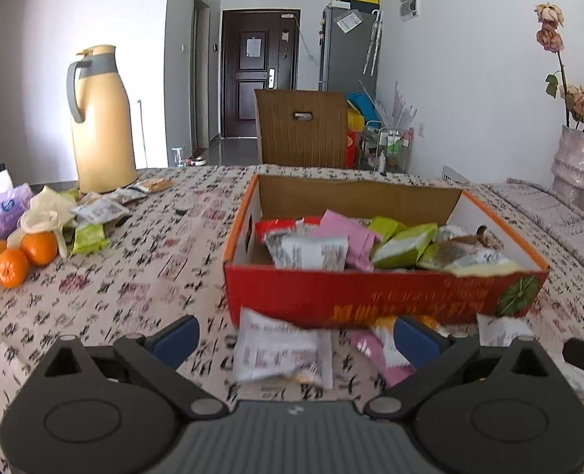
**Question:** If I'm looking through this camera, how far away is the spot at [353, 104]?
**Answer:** Around 258.9 centimetres.

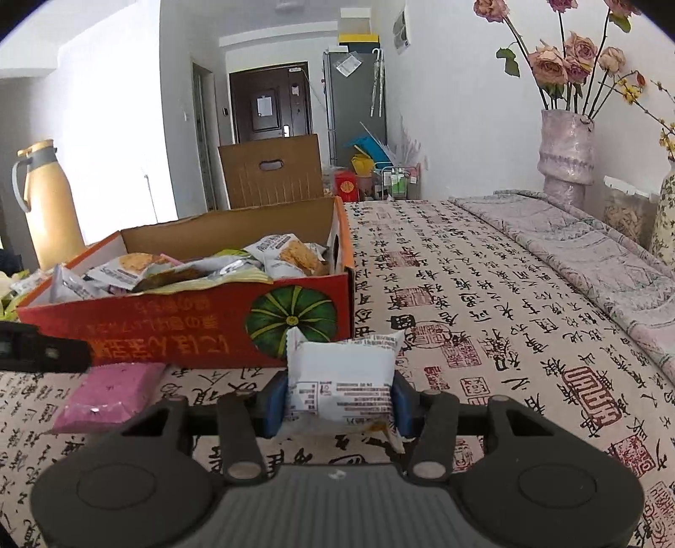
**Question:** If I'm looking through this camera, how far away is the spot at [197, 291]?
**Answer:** Around 17.7 centimetres.

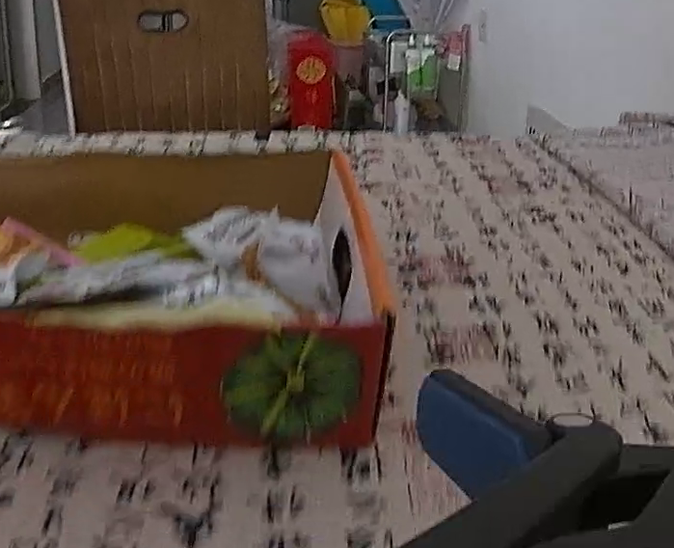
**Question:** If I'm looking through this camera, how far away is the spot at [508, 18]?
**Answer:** Around 173.9 centimetres.

